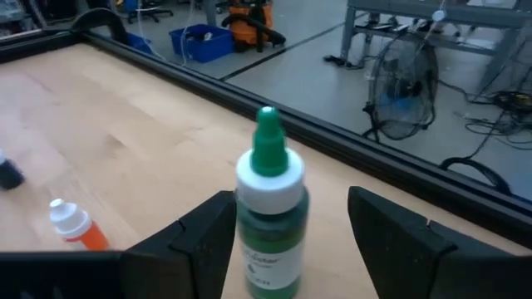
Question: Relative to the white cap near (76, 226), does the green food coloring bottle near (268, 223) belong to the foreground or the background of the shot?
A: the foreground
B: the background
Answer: A

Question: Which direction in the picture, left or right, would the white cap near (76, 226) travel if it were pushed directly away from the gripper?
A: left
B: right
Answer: A

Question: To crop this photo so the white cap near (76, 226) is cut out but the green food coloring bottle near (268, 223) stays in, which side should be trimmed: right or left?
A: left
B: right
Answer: A

